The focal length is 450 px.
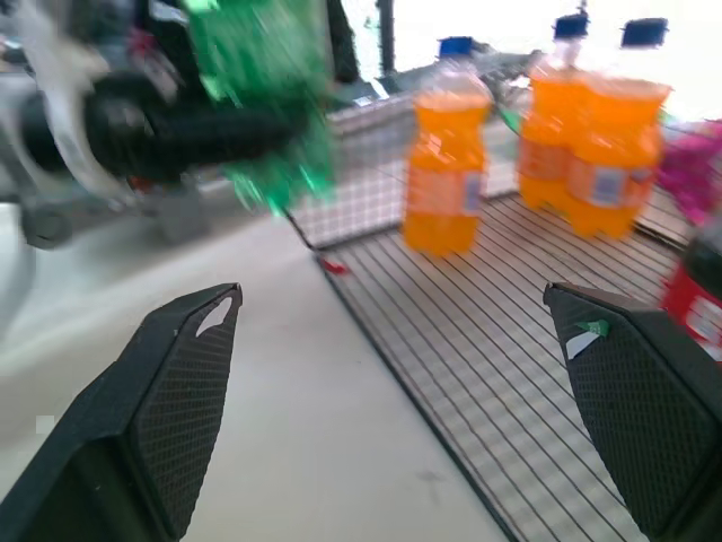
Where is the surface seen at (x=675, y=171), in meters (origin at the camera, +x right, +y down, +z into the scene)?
(0.285, -0.089, 0.393)

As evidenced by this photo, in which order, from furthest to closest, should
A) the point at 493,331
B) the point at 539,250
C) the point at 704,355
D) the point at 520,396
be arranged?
1. the point at 539,250
2. the point at 493,331
3. the point at 520,396
4. the point at 704,355

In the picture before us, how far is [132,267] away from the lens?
0.393 meters

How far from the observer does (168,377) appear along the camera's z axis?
0.064 metres

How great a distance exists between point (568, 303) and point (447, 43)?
281 mm

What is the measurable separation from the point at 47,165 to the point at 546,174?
0.362 m

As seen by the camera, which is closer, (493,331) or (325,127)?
(325,127)

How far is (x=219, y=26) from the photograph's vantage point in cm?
17.3

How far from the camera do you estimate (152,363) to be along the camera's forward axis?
0.064 metres

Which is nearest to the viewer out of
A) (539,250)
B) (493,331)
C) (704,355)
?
(704,355)

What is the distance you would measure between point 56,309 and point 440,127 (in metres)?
0.328

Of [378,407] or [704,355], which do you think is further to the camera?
[378,407]

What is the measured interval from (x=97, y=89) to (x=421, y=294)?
0.776ft

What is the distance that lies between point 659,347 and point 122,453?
0.077 meters

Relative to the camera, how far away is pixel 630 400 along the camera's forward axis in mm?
71

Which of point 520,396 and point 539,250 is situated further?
point 539,250

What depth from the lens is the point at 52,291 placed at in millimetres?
369

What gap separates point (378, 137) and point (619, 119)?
28.3 cm

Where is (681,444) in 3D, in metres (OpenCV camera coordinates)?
(0.045, 0.024, 0.061)

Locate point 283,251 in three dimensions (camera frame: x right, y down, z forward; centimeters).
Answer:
(-6.4, -1.7, 39.4)

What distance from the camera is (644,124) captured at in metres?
0.310

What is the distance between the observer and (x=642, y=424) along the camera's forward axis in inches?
2.70

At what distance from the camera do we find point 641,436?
0.226ft
